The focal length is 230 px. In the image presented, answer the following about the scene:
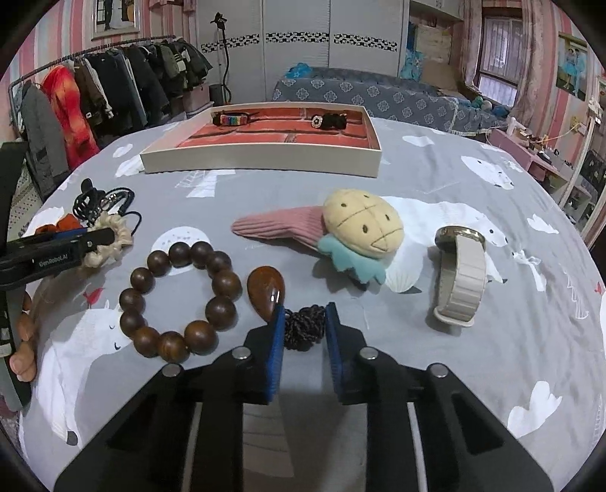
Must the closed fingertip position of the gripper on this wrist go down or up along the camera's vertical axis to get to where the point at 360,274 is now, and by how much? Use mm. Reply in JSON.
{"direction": "up", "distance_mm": 21}

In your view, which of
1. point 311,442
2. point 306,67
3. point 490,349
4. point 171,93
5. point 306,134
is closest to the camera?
point 311,442

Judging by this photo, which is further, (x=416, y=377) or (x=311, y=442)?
(x=311, y=442)

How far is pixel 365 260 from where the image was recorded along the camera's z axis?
141 millimetres

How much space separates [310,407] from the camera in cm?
9.9

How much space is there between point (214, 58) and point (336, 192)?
12.272ft

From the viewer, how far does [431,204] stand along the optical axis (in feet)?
0.709

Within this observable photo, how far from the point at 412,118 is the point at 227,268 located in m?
1.692

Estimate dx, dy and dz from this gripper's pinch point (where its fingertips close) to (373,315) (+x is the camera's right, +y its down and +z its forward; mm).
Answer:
(43, 6, 9)

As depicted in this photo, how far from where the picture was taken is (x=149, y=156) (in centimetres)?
26.3

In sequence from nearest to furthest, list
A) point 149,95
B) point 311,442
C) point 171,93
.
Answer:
point 311,442, point 149,95, point 171,93

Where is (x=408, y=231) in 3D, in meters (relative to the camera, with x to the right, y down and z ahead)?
(0.092, -0.015, 0.189)

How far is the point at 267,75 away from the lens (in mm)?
2691

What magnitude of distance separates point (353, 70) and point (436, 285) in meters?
3.366

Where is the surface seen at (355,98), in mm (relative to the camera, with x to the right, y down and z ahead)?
(340, -981, 1275)

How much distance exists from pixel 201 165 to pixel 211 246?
15.0cm

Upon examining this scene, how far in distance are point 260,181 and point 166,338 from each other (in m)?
0.189

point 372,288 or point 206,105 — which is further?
point 206,105

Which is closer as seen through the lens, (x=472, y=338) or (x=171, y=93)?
(x=472, y=338)

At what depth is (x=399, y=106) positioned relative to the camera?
127.1 cm

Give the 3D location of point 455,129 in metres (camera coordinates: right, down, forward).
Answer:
(1.137, -0.893, 1.306)

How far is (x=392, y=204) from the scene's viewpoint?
21.7cm

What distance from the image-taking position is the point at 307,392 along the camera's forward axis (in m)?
0.106

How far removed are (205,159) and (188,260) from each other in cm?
16.1

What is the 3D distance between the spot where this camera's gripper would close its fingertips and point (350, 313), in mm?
30

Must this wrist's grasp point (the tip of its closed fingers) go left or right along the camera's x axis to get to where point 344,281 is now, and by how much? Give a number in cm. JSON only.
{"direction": "right", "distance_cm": 2.7}

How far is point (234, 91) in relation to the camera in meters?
2.830
